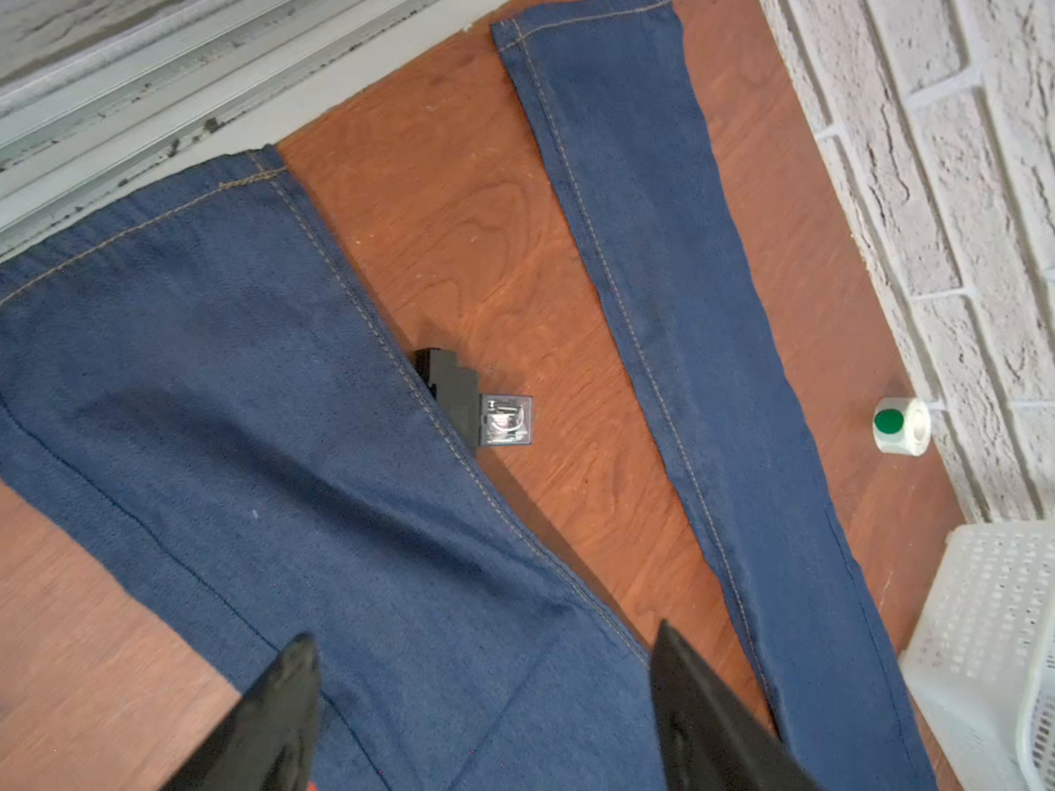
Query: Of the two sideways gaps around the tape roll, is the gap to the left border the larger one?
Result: yes
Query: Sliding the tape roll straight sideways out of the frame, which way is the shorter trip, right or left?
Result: right
